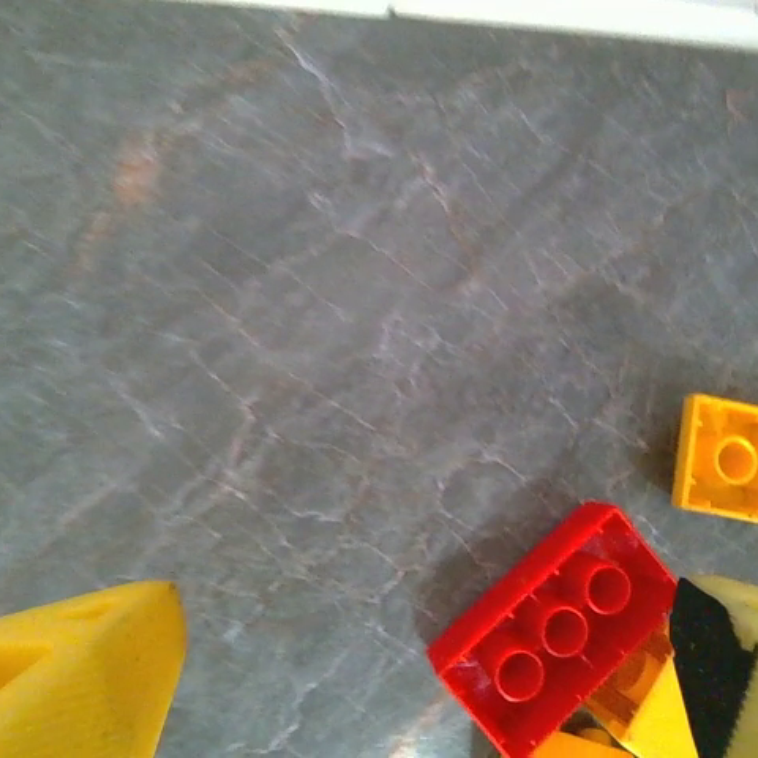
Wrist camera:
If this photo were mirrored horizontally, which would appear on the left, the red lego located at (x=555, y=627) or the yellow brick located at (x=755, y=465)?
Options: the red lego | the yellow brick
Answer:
the yellow brick
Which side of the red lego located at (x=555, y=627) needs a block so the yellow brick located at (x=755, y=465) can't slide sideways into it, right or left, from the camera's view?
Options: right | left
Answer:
right
